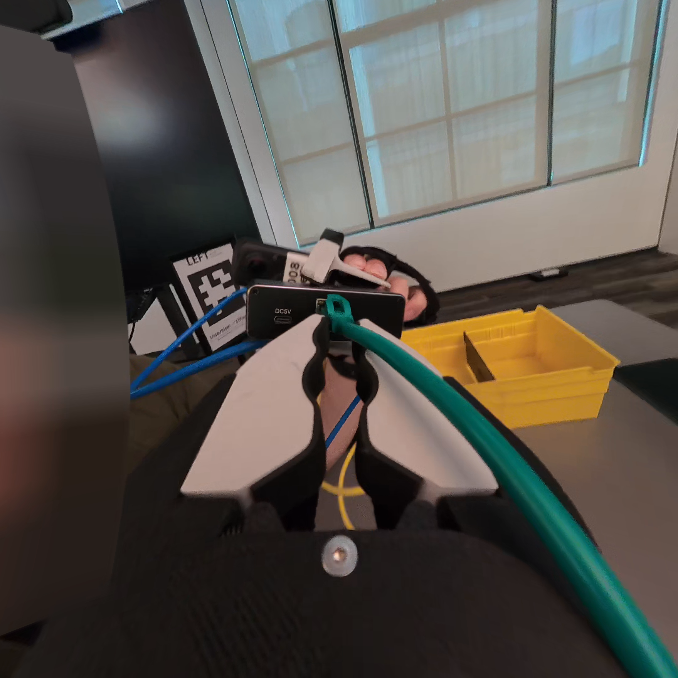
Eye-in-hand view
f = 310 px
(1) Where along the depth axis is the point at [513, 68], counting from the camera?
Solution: 233.5 cm
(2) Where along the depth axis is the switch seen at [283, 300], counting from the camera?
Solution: 15.7 cm
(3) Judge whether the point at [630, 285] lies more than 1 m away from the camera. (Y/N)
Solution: Y
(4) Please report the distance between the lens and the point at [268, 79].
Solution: 243.9 cm
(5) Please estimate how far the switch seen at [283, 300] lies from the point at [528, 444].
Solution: 44.8 cm
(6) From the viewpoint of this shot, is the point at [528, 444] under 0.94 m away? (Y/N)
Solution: Y
